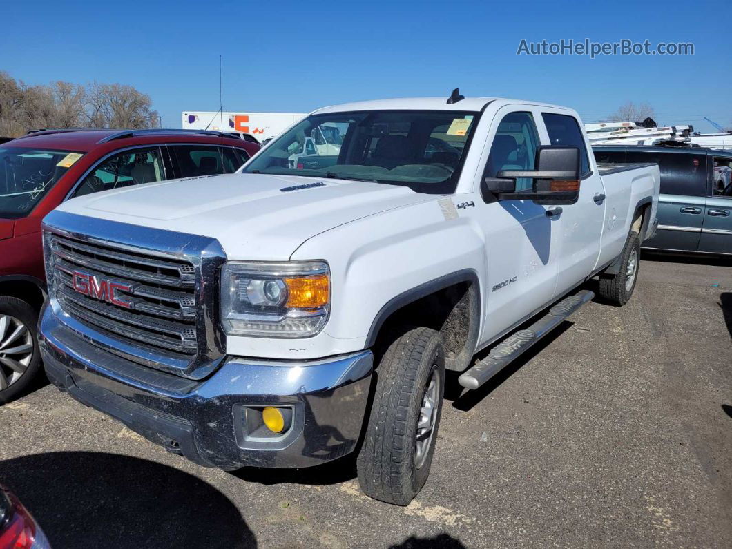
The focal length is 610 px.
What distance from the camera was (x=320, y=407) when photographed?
94.7 inches

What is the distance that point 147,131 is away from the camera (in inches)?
218

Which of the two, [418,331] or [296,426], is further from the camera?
[418,331]

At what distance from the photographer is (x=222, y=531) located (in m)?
2.88

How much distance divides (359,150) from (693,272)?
278 inches

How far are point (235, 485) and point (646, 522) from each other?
2.10 m

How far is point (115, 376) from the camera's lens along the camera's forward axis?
2.70 meters

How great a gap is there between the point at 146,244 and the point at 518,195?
204 cm

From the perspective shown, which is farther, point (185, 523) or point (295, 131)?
point (295, 131)

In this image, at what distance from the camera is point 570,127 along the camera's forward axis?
523cm

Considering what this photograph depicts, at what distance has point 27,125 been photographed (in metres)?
40.1

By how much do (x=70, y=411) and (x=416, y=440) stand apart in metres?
2.42

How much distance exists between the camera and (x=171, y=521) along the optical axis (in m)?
2.93

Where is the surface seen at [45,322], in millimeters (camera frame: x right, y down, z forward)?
(-1687, 251, 3215)

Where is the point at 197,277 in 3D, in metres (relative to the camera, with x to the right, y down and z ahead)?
(-0.67, 0.01, 2.42)

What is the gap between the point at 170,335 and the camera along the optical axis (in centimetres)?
264

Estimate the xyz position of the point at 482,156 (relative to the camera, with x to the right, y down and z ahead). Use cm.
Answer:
(69, -70, 360)

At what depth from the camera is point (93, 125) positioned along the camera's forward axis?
32625mm

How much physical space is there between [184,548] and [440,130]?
2.72 metres

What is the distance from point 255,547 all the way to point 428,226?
1.70m

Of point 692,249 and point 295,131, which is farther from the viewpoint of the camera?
point 692,249

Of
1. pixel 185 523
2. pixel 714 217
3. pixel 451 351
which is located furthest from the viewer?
pixel 714 217

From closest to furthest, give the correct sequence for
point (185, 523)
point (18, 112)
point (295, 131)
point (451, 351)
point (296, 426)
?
point (296, 426) < point (185, 523) < point (451, 351) < point (295, 131) < point (18, 112)
